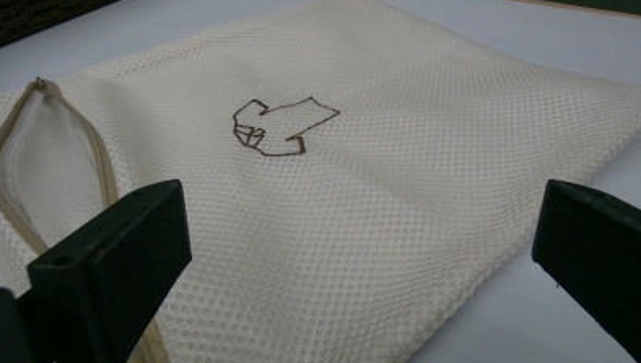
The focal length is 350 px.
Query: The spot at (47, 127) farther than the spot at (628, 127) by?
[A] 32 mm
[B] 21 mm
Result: A
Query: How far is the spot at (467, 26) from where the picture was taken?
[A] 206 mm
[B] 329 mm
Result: B
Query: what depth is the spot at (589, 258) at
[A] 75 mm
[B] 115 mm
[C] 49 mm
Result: A
